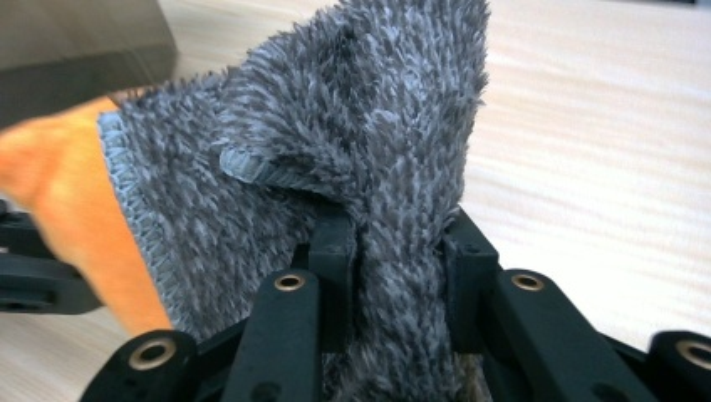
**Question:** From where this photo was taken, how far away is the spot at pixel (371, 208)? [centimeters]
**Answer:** Looks like 8.4 centimeters.

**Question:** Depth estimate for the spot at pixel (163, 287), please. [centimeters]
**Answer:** Its depth is about 9.3 centimeters.

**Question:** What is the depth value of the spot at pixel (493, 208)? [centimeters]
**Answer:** Approximately 21.9 centimeters.

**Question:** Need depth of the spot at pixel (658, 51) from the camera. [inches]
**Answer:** Maybe 11.2 inches.

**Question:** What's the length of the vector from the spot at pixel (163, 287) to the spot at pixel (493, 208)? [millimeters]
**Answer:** Estimated: 184 millimeters.

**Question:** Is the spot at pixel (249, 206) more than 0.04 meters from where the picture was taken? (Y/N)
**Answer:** Y.

